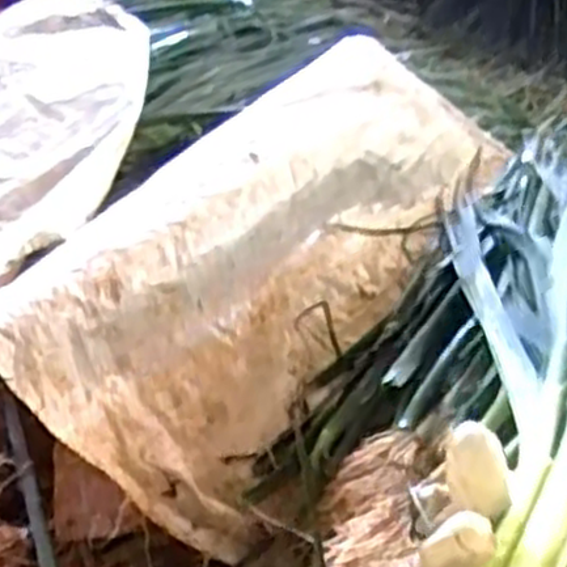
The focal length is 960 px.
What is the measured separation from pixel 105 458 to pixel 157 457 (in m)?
0.04

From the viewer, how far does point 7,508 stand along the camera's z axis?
65.8cm

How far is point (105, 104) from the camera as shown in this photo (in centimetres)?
92.1

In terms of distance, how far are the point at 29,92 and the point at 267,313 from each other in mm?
367

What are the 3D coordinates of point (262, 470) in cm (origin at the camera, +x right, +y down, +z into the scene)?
(-1.5, 13.0, 66.6)

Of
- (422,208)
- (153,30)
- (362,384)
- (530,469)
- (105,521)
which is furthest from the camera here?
(153,30)

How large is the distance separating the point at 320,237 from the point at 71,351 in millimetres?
272

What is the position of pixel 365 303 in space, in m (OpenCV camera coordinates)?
(0.067, 0.016, 0.793)

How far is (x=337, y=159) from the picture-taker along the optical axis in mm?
843

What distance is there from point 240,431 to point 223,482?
42 mm

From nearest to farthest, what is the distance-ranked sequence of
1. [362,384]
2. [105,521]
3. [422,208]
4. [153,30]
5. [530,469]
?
[530,469], [105,521], [362,384], [422,208], [153,30]

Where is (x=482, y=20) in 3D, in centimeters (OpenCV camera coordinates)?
(35.7, -47.3, 174.5)

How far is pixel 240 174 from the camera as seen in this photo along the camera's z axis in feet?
2.52

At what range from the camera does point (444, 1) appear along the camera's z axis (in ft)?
5.75

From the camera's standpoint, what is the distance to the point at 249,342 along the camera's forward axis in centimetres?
73.4

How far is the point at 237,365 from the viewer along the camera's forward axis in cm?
72.3

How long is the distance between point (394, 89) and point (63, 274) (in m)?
0.45

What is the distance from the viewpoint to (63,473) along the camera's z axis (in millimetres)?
660

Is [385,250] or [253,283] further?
[385,250]

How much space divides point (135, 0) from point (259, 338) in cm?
55.5

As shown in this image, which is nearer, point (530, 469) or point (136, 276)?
point (530, 469)

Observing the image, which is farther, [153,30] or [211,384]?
[153,30]

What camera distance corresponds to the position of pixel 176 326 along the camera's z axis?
69.0 centimetres
